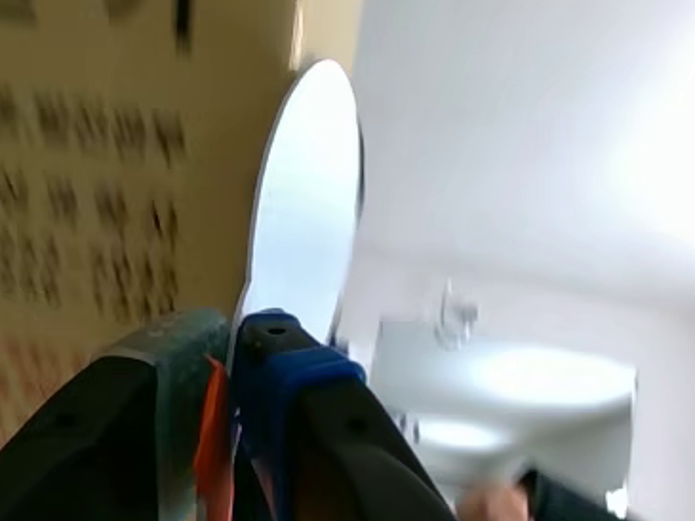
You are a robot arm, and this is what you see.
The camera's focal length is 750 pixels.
<question>How far does the camera sit from the spot at (574, 335) in metres?</question>
<answer>2.50 m.</answer>
<question>What is the distance between the camera and the spot at (14, 154) in metres?</question>
<answer>0.14 m.</answer>
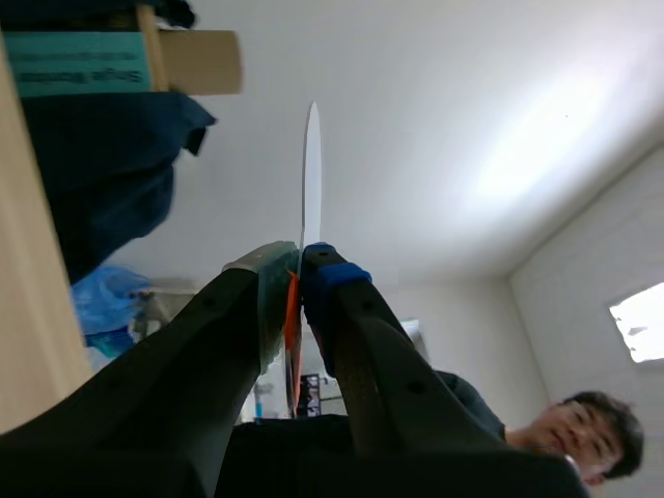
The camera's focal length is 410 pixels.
<question>How far does the camera sit from the spot at (56, 65) in metres?</question>
<answer>0.43 m.</answer>
<question>What is the distance between the camera and the spot at (59, 274) in metres?</question>
<answer>0.41 m.</answer>
